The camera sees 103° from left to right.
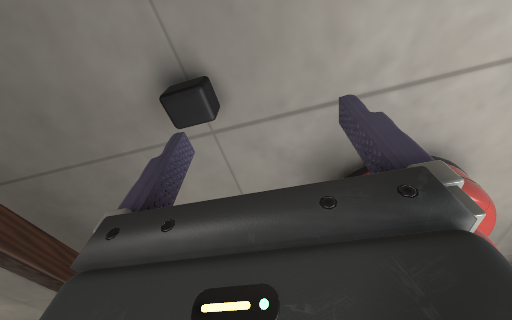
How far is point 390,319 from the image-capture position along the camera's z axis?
3.6 centimetres

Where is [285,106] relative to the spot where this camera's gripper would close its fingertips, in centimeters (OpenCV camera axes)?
(7.5, -11.7, 39.3)

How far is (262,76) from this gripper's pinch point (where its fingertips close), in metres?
0.39

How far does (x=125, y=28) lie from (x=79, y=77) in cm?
18.7

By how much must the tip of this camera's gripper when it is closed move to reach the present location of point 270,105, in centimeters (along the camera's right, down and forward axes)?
(3.5, -11.9, 39.2)

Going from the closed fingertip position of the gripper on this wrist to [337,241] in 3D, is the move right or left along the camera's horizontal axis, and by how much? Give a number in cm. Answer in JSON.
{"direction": "right", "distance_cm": 1.7}

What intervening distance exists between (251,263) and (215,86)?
0.52m

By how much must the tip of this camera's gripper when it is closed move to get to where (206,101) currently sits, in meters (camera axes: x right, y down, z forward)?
(-0.113, -0.106, 0.308)

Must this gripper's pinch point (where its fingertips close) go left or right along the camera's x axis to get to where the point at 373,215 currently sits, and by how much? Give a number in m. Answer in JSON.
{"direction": "right", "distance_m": 0.027}

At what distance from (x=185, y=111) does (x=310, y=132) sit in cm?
34.0

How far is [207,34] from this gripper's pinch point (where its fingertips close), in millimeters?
400

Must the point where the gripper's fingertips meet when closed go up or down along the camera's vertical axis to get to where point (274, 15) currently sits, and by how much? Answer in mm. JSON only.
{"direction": "up", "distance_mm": 271}

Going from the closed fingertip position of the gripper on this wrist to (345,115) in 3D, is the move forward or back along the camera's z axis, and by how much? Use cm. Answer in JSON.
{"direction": "back", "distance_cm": 2.2}

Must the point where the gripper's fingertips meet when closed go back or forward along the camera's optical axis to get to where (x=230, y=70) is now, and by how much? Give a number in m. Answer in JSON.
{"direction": "forward", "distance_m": 0.340}

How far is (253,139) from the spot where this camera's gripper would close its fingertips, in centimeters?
46.1

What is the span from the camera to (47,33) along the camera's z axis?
452 millimetres

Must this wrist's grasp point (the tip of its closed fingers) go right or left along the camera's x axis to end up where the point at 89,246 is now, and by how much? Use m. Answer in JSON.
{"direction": "left", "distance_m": 0.058}

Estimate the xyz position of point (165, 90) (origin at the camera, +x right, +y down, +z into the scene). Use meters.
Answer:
(-0.213, -0.164, 0.486)

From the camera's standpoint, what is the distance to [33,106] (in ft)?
1.84

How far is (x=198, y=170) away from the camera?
0.69 meters
